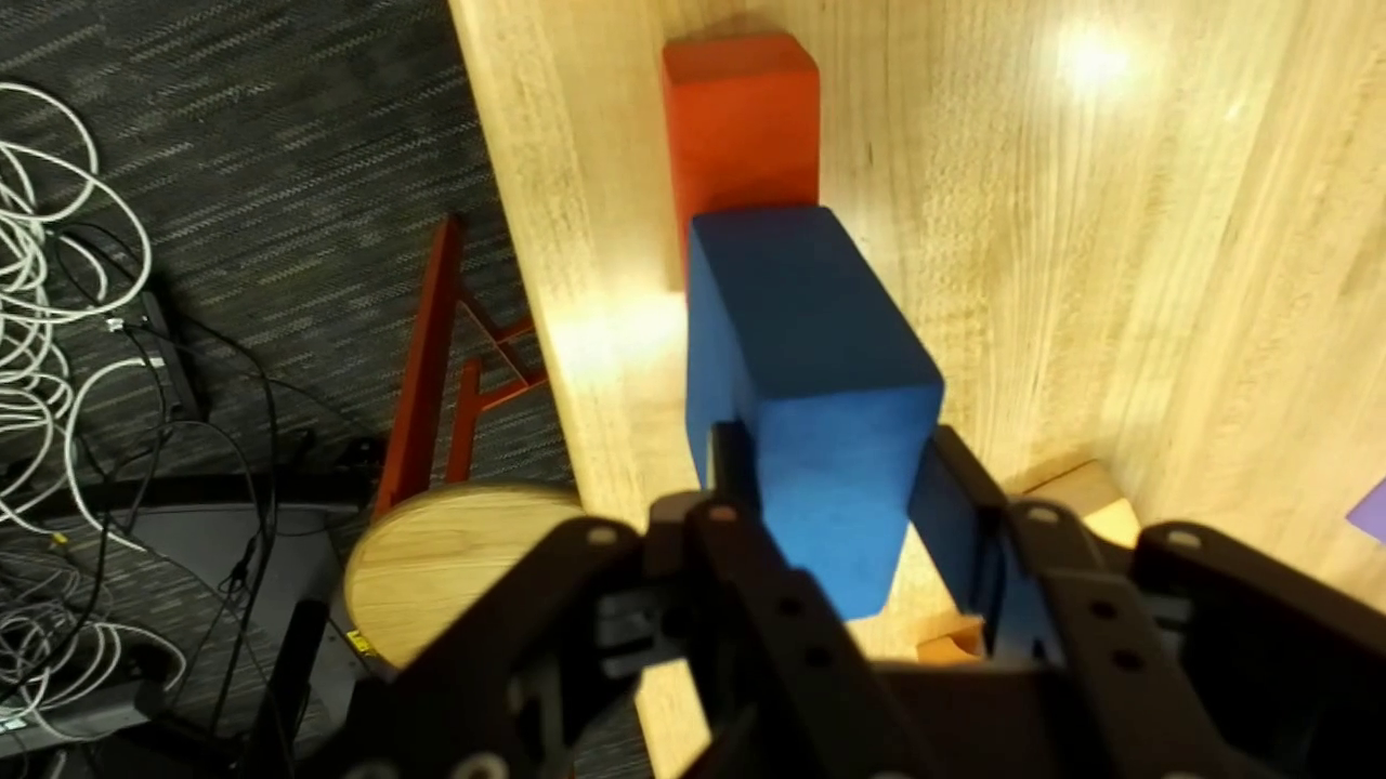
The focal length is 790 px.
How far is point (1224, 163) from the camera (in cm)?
25.4
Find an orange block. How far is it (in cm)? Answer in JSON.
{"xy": [739, 79], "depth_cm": 19.0}
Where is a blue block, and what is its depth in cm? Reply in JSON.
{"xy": [810, 364], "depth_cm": 15.1}
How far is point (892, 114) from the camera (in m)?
0.235
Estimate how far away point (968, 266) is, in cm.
26.9
